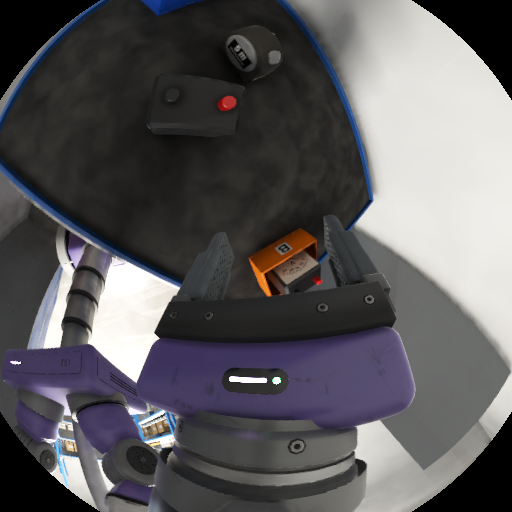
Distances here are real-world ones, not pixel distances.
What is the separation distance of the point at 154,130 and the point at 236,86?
82 mm

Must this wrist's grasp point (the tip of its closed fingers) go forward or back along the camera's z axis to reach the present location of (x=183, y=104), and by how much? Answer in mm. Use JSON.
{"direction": "back", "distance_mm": 54}

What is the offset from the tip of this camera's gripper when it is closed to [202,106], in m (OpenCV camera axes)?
(-0.060, -0.104, -0.047)

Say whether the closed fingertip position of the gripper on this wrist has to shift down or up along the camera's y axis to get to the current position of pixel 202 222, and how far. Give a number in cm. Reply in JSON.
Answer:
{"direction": "up", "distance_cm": 3.3}

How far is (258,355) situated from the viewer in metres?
0.049

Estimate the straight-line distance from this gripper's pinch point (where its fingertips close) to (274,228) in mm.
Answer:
173

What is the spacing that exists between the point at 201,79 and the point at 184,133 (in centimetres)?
7.0

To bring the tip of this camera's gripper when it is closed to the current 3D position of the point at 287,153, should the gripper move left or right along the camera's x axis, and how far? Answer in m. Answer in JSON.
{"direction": "right", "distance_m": 0.032}

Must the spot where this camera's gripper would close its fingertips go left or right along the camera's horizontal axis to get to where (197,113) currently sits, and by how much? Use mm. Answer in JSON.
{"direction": "left", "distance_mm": 64}

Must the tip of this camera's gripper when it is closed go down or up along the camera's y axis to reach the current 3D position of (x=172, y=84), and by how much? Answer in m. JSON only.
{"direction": "up", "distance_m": 0.116}

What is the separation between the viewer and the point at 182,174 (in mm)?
199

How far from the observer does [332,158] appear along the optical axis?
29.1cm

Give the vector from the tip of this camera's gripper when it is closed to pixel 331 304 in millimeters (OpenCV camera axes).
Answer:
(10, 33, -94)

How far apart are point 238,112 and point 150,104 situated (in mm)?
75

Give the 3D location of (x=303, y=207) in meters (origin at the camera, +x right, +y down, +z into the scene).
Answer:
(0.090, -0.092, 0.326)

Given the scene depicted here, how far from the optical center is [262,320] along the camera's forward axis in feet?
0.197

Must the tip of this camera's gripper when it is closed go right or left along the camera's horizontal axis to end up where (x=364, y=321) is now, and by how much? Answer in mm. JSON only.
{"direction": "right", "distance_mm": 18}

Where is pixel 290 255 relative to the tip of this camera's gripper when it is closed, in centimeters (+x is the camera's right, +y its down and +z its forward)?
(4.2, 1.5, 15.3)

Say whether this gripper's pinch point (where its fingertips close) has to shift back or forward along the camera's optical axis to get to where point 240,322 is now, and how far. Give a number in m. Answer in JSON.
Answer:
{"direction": "back", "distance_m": 0.090}

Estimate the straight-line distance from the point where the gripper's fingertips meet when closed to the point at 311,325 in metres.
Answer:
0.105
